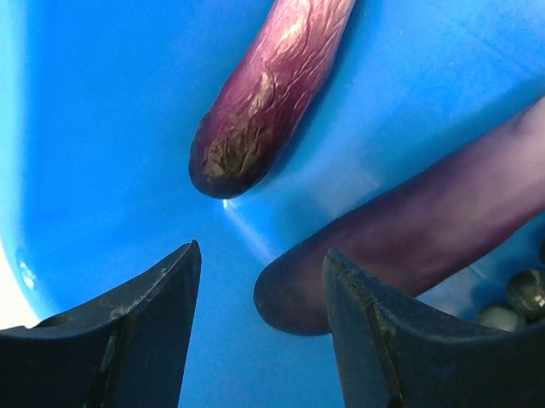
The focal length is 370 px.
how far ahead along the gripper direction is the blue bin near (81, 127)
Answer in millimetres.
39mm in the pointing direction.
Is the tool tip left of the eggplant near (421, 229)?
Yes
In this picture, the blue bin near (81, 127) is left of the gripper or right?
That's left.
